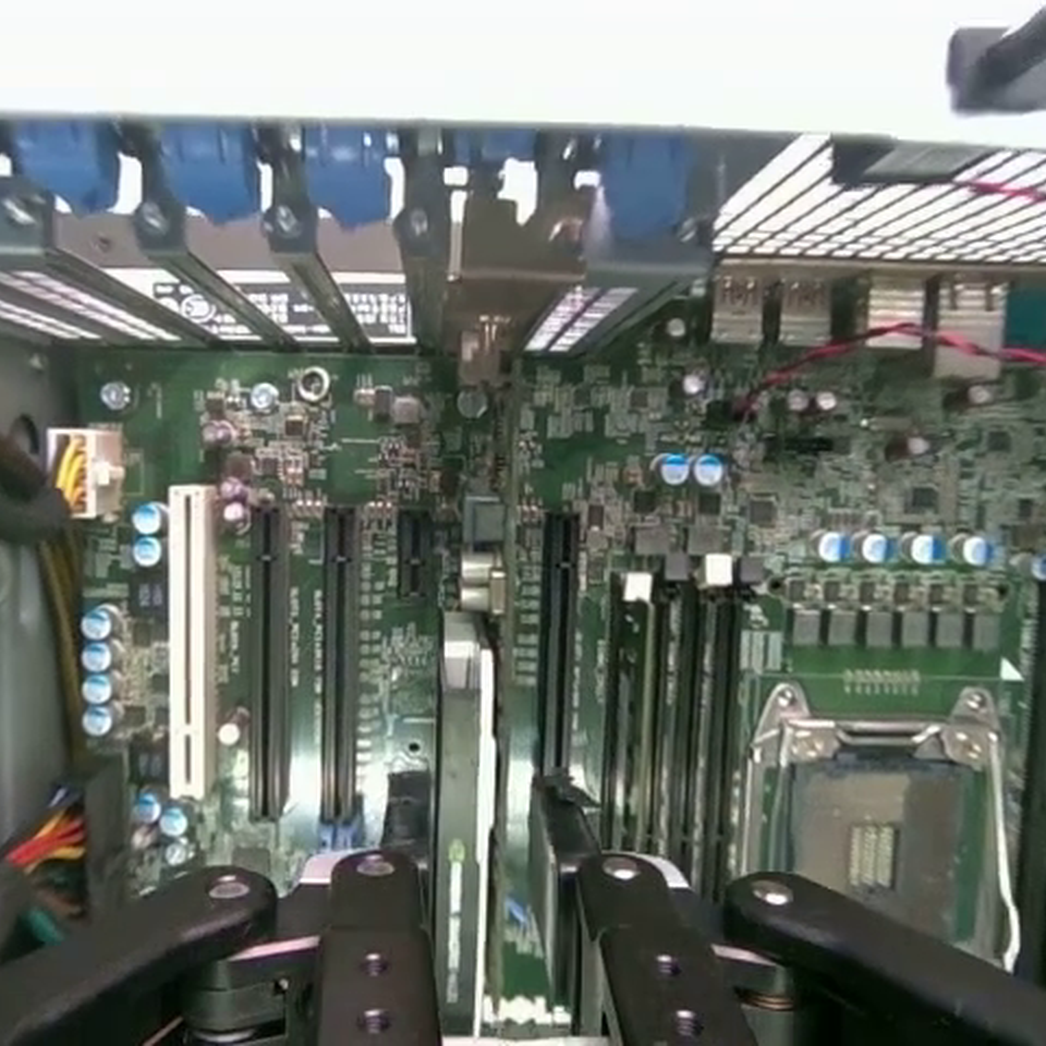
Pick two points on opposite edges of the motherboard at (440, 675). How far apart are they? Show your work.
Real span ~ 27.3 cm
Opposite edges: (85, 717), (1035, 607)
Apparent span = sqrt((1035 - 85)**2 + (717 - 607)**2) = 956 px
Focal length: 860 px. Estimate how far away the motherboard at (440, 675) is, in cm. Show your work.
Distance from the camera = focal length * real span / apparent span = 860 * 27.3 / 956 = 24.6 cm
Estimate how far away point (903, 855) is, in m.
0.249
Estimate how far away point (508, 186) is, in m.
0.127
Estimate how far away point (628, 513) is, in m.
0.243
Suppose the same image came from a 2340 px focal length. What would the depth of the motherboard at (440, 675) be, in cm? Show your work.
Distance from the camera = focal length * real span / apparent span = 2340 * 27.3 / 956 = 66.8 cm
